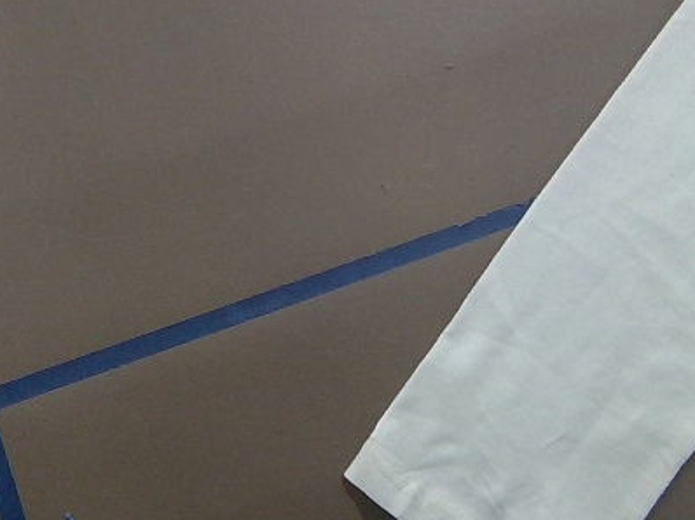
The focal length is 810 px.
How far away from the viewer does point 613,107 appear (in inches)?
15.98

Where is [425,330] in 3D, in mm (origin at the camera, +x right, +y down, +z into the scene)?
(36, 33, 375)

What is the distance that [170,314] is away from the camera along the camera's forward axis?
14.25 inches

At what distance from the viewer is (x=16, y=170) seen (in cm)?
36.6

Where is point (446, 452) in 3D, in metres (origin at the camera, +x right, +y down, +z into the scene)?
(0.044, 0.086, 0.363)

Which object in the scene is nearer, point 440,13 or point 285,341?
point 285,341

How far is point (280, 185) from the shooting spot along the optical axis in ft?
1.244

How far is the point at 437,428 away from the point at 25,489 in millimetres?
181

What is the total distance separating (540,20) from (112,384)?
0.271 m

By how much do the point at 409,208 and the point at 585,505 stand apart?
15.6cm

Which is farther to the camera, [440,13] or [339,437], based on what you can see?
[440,13]

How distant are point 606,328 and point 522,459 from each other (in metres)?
0.073

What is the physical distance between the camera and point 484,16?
0.407m

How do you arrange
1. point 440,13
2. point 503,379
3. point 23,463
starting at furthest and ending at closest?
1. point 440,13
2. point 503,379
3. point 23,463

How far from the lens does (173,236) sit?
1.210 ft

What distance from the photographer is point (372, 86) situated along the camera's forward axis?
15.50 inches

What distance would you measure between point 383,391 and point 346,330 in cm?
3.2

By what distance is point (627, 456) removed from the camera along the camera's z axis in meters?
0.373

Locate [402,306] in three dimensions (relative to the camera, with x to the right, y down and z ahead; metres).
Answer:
(0.025, 0.021, 0.376)

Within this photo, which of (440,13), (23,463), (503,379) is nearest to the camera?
(23,463)

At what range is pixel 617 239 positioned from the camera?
392mm

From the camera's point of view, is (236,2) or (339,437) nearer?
(339,437)

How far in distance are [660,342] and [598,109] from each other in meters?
0.117
